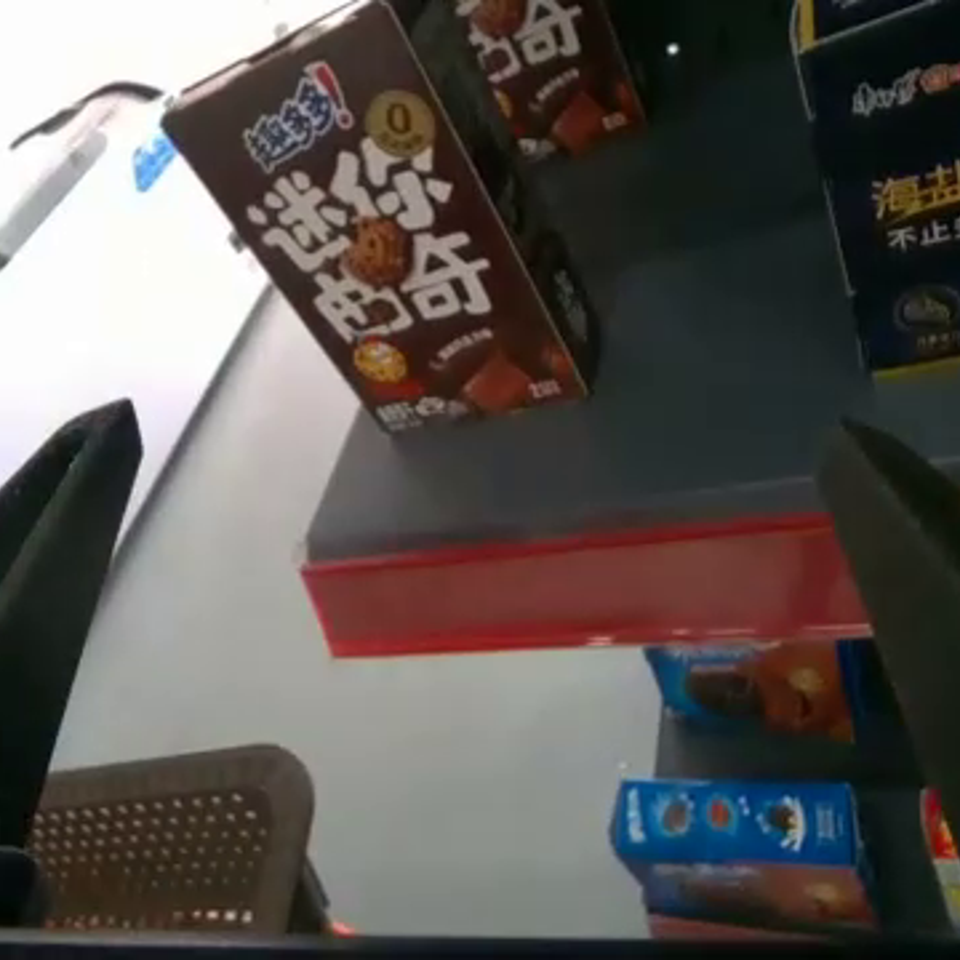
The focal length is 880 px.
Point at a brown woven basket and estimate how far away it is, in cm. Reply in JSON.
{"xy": [156, 841], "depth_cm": 38.8}
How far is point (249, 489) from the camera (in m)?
1.922
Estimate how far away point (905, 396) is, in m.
0.250
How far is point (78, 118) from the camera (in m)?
2.419
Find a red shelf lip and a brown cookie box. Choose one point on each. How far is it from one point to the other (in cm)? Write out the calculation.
Red shelf lip: at (622, 574), depth ≈ 27.4 cm
Brown cookie box: at (382, 228), depth ≈ 27.7 cm
Difference in the image plane ≈ 13.3 cm
Depth difference = 27.7 − 27.4 = 0.3 cm
Distance = √(difference in the image plane² + depth difference²) = √(13.3² + 0.3²) = 13.3 cm
